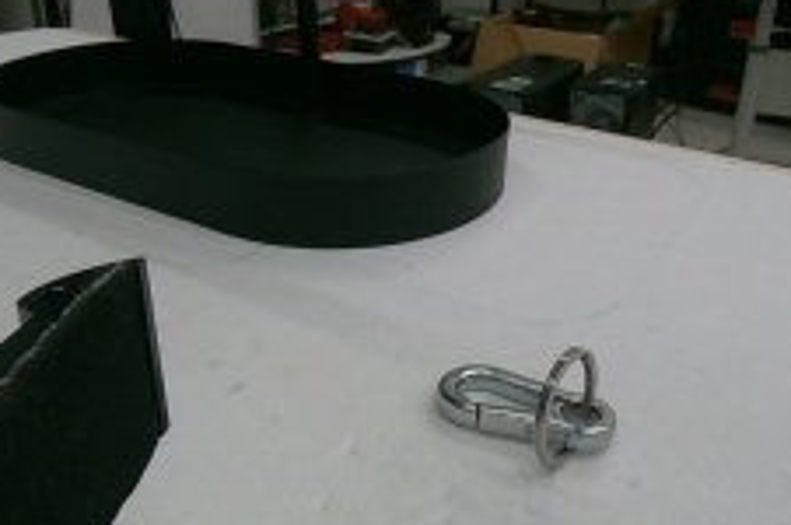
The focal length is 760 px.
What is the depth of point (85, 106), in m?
0.443
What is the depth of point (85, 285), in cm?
8.0
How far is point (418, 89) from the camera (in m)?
0.407
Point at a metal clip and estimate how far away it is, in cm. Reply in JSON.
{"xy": [554, 418], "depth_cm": 19.7}
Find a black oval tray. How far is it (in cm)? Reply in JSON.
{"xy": [285, 148], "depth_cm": 39.1}
